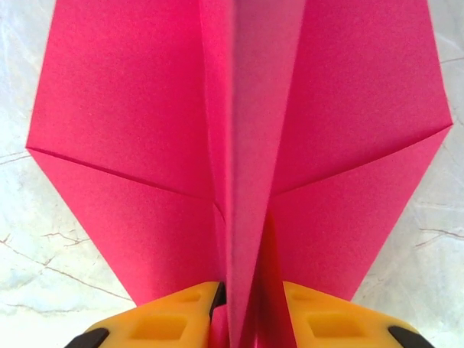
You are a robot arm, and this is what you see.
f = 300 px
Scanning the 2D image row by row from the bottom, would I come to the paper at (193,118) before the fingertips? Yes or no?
no
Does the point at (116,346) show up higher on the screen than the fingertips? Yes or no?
no
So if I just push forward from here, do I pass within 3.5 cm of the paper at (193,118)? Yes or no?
no
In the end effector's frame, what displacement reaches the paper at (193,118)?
left 1.4 cm, up 5.2 cm and forward 1.2 cm
